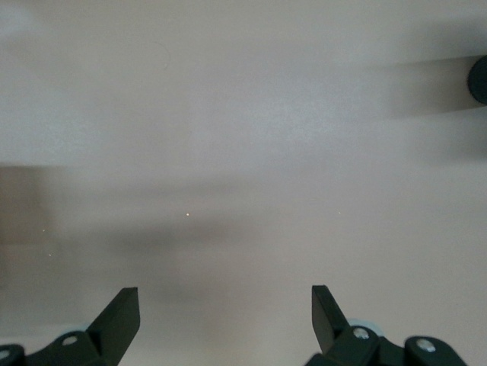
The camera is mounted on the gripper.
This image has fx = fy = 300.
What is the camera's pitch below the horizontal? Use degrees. 82 deg
